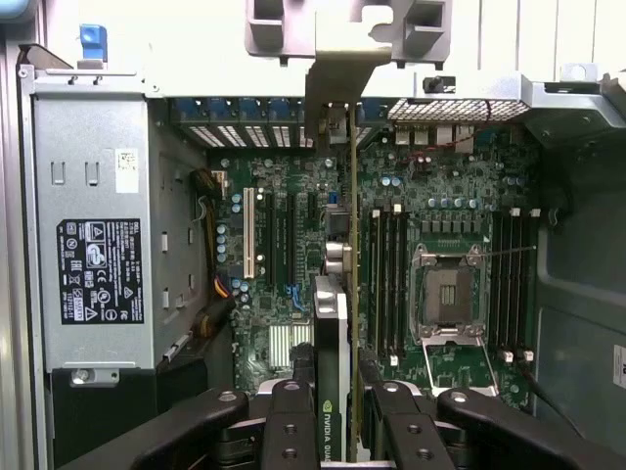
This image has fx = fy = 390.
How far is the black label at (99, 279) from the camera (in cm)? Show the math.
Physical size ≈ 6.3 cm
Edges: (98, 219), (101, 323)
Size in pixels = √((101 - 98)² + (323 - 219)²) = 104 px
Distance = focal length · physical size / size in pixels = 390 · 6.3 / 104 = 23.6 cm
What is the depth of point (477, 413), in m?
0.093
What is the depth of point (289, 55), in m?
0.386
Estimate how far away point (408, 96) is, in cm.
22.7
